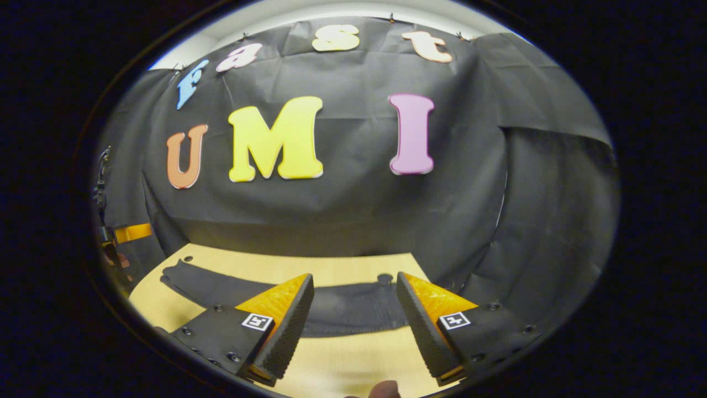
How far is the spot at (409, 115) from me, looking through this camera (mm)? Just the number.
502

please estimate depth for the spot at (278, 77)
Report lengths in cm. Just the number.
46.8

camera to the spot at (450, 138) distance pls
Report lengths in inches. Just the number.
21.3

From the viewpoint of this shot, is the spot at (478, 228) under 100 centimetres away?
yes

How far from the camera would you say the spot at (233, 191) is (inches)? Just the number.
22.2

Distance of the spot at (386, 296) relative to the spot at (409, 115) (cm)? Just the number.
64.5

